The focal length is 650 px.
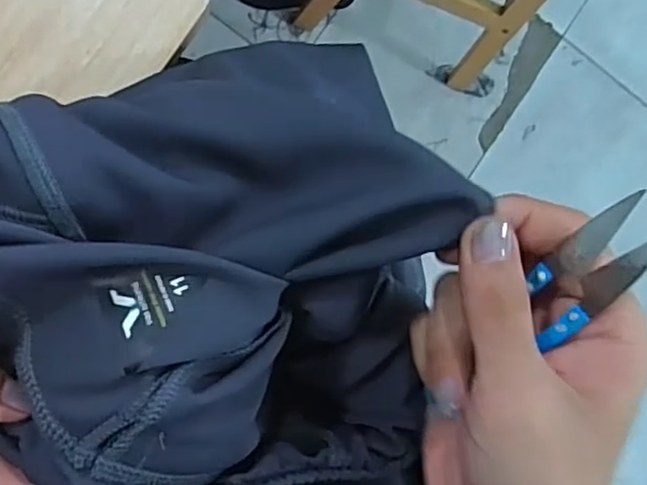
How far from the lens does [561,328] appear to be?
256mm

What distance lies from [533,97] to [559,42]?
0.135 metres

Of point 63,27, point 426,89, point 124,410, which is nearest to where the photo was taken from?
point 124,410

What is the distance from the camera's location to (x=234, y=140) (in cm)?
24.4

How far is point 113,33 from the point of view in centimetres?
39.5

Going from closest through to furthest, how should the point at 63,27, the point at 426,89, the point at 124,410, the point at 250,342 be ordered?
1. the point at 124,410
2. the point at 250,342
3. the point at 63,27
4. the point at 426,89

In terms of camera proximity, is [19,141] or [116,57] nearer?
[19,141]

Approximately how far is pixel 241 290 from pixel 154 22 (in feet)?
0.783

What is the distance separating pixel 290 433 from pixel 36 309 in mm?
148

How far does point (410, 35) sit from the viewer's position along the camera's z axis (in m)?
1.325

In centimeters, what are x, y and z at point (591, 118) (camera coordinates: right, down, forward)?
(55.6, -25.9, 142.0)

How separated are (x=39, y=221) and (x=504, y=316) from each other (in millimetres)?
170

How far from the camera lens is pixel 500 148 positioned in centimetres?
136.7

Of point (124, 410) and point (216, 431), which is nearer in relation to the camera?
point (124, 410)

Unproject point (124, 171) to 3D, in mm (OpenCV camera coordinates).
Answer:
(-74, -26, 234)

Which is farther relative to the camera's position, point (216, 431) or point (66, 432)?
point (216, 431)

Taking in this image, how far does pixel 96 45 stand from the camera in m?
0.392

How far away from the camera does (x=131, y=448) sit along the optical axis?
0.744ft

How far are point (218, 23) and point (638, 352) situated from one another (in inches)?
43.44

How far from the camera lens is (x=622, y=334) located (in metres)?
0.248

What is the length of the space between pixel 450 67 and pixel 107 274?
1.198m

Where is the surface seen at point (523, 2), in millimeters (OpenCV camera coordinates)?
(304, -369, 1038)

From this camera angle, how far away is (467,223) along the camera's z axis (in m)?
0.245
